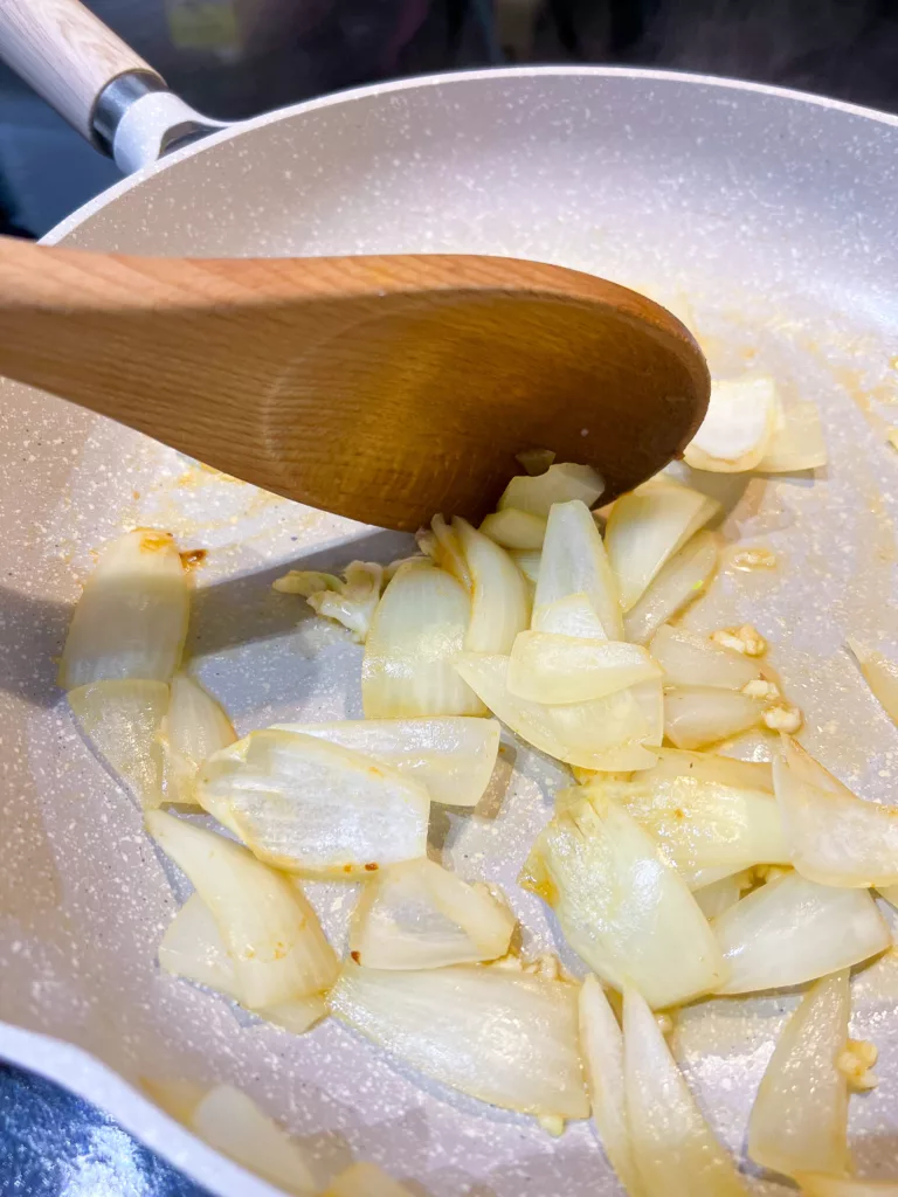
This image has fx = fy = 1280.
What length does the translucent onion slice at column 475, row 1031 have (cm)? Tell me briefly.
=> Best guess, 4.5 centimeters.
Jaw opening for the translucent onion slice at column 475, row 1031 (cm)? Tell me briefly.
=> Looks like 2.2 centimeters.
